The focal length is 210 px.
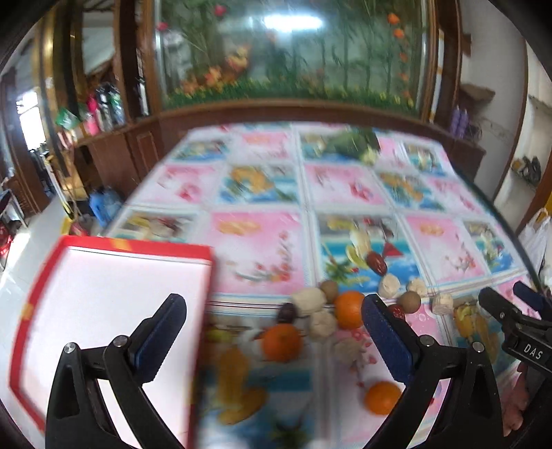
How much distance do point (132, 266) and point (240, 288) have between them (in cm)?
13.5

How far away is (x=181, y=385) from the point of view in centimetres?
13.1

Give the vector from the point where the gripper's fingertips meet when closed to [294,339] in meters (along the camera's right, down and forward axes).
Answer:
(0.015, 0.044, 0.014)

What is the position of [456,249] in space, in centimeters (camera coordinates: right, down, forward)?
(27.9, 2.4, 23.5)

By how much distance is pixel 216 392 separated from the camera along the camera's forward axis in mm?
133

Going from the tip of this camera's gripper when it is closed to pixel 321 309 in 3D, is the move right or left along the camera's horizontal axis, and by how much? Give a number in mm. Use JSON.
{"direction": "right", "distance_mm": 42}

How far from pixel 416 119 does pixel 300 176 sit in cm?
129.1

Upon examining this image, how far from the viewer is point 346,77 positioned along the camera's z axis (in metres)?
0.984

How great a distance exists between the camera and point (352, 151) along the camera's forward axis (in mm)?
408

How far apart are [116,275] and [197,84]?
1.280m

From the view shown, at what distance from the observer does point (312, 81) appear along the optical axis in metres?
1.019

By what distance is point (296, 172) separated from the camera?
1.227 feet

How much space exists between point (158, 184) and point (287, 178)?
237 millimetres

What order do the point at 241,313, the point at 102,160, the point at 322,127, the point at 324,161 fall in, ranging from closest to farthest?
the point at 241,313
the point at 324,161
the point at 322,127
the point at 102,160

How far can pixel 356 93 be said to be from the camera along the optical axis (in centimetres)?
103.5

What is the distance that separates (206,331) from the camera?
173 mm

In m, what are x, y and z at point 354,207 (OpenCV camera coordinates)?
(0.121, -0.039, 0.300)

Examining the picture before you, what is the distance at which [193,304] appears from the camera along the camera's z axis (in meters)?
0.188

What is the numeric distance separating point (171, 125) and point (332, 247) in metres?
1.338

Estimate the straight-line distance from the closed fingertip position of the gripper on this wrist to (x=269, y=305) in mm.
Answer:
72

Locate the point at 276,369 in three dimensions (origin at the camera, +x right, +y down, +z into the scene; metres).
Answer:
(0.002, 0.112, 0.150)

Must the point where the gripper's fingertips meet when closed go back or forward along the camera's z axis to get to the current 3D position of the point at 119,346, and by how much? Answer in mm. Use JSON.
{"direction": "back", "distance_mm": 74}

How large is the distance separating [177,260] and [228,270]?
0.059 meters

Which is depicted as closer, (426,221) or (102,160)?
(426,221)

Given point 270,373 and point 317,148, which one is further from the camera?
point 317,148

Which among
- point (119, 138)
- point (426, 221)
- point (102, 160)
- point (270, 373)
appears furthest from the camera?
point (102, 160)
